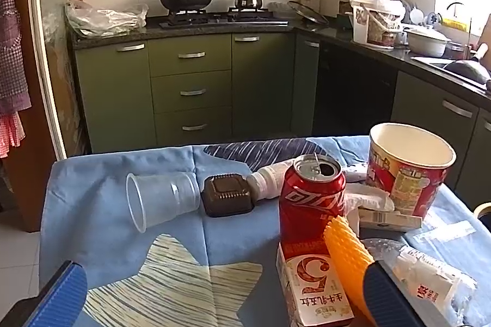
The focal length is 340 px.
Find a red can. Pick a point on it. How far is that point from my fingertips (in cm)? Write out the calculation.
Where the fingertips would meet: at (223, 259), depth ≈ 13.1 cm
Red can: at (313, 192), depth ≈ 33.5 cm
Ahead = object depth - fingertip depth = 33.5 - 13.1 = 20.4 cm
Right of the fingertips ≈ 9.1 cm
Down from the fingertips ≈ -1.4 cm
Total distance = √(ahead² + right² + down²) = √(20.4² + 9.1² + (-1.4)²) = 22.4 cm
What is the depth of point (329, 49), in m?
1.55
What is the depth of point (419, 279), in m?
0.27
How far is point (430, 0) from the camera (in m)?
1.36
